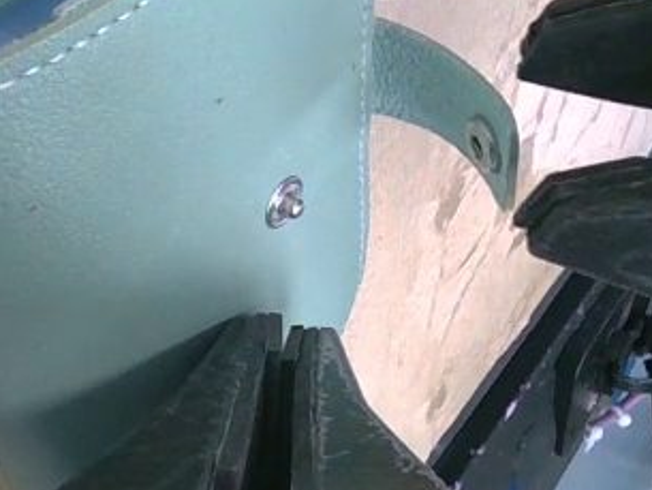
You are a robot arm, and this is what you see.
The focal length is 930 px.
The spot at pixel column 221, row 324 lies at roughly 140 mm from the camera.
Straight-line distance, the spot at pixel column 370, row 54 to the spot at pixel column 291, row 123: 22 mm.
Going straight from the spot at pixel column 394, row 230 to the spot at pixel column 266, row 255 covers 82 mm.
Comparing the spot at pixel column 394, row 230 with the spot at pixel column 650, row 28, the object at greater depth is the spot at pixel column 394, row 230.
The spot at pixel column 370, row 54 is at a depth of 145 mm.
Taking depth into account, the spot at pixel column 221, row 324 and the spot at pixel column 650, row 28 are 81 mm apart.
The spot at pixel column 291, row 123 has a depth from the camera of 132 mm.
